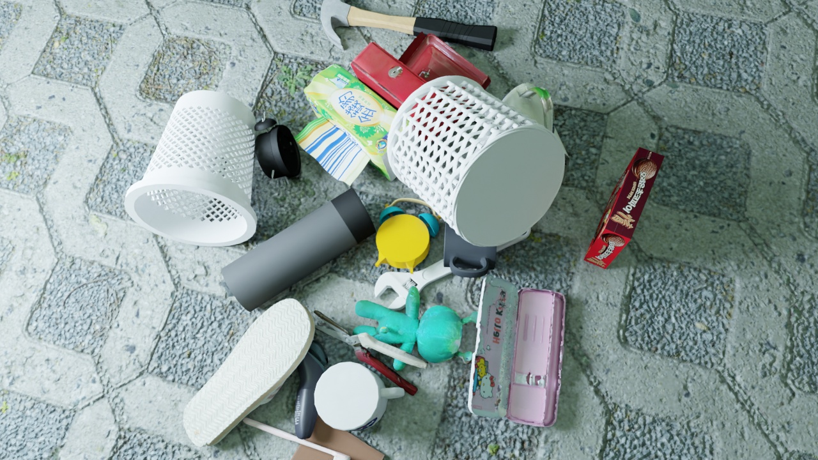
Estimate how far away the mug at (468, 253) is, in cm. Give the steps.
Opposite edges: (445, 222), (493, 268)
Physical size across the view ≈ 10.0 cm
Apparent size = √((493 - 445)² + (268 - 222)²) = 66 px
Focal length ≈ 590 px
Depth = focal length × physical size / apparent size = 590 × 10.0 / 66 = 89.4 cm
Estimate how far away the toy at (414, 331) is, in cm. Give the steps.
Opposite edges: (355, 308), (471, 352)
Physical size across the view ≈ 18.7 cm
Apparent size = √((471 - 355)² + (352 - 308)²) = 124 px
Depth = focal length × physical size / apparent size = 590 × 18.7 / 124 = 89.0 cm
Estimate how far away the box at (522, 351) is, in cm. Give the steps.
Opposite edges: (529, 288), (511, 421)
Physical size across the view ≈ 19.9 cm
Apparent size = √((529 - 511)² + (421 - 288)²) = 134 px
Depth = focal length × physical size / apparent size = 590 × 19.9 / 134 = 87.6 cm
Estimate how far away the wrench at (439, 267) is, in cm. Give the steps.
Opposite edges: (376, 282), (529, 236)
Physical size across the view ≈ 25.5 cm
Apparent size = √((529 - 376)² + (282 - 236)²) = 160 px
Depth = focal length × physical size / apparent size = 590 × 25.5 / 160 = 94.0 cm
